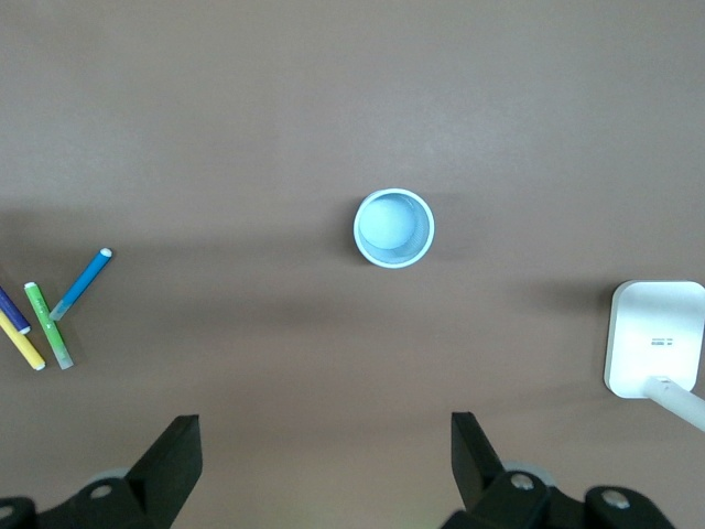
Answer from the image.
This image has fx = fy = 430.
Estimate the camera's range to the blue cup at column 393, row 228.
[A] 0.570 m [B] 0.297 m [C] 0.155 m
[A]
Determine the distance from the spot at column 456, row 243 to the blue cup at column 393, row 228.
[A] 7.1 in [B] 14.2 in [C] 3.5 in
[C]
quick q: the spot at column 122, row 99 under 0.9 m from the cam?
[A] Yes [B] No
[A]
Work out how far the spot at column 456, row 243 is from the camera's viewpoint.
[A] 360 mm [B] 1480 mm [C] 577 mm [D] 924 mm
[C]
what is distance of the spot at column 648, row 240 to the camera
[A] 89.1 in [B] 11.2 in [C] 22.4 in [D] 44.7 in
[C]
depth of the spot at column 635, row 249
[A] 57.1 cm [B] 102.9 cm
[A]
